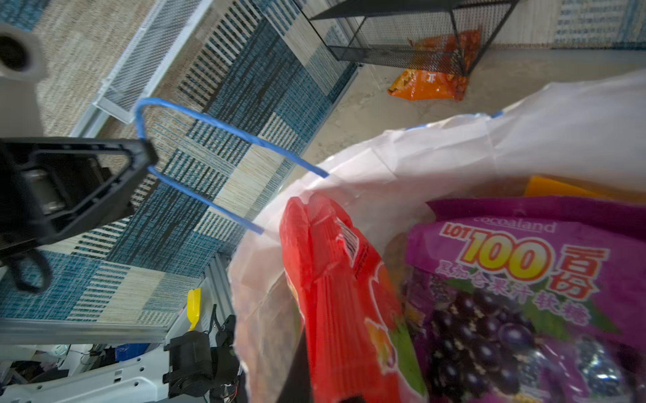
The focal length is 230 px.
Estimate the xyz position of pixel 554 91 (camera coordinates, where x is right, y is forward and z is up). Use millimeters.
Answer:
(90, 87, 39)

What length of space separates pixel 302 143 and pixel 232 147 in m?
0.215

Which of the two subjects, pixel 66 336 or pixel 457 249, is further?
pixel 66 336

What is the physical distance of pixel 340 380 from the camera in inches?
2.41

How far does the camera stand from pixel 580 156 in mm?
114

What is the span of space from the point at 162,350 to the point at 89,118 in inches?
16.50

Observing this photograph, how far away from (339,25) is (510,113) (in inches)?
24.40

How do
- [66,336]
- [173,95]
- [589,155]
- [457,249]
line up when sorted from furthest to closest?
1. [66,336]
2. [173,95]
3. [457,249]
4. [589,155]

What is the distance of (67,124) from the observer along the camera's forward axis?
429mm

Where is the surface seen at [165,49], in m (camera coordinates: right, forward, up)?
(-0.279, 0.410, 0.253)

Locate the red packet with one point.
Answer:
(332, 279)

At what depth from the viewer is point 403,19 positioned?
18.84 inches

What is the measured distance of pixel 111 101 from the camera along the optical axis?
402mm

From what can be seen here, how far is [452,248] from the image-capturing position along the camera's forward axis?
0.155 meters

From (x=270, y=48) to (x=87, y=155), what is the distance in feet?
1.675

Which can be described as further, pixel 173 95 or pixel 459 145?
pixel 173 95

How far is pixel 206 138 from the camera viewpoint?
22.40 inches

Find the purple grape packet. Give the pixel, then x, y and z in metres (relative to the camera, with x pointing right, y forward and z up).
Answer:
(506, 296), at (0.105, 0.127, -0.051)

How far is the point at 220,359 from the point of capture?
0.454 metres
